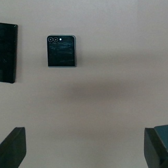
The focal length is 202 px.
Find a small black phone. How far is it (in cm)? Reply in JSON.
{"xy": [61, 51], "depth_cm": 52.2}
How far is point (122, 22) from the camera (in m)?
0.512
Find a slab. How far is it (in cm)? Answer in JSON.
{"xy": [2, 52], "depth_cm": 52.2}
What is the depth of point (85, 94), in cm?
55.1
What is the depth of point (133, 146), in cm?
58.0
